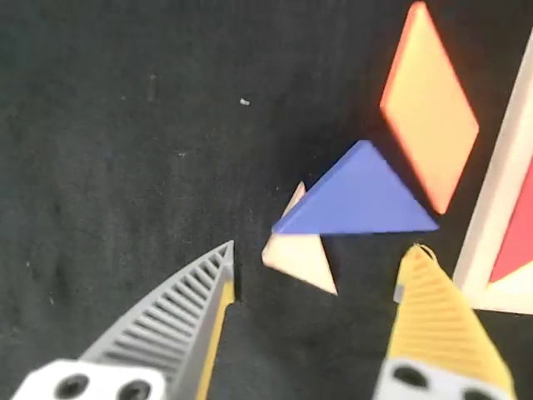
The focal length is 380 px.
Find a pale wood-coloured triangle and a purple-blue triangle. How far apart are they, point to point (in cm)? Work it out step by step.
Pale wood-coloured triangle: at (296, 256), depth: about 15.3 cm
Purple-blue triangle: at (360, 197), depth: about 14.4 cm
Offset across the image: about 3.3 cm
Depth offset = 15.3 - 14.4 = 0.9 cm
Straight-line distance = sqrt(offset across the image^2 + depth offset^2) = sqrt(3.3^2 + 0.9^2) = 3.4 cm
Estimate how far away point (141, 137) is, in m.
0.147
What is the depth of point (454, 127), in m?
0.143
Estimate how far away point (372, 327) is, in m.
0.174
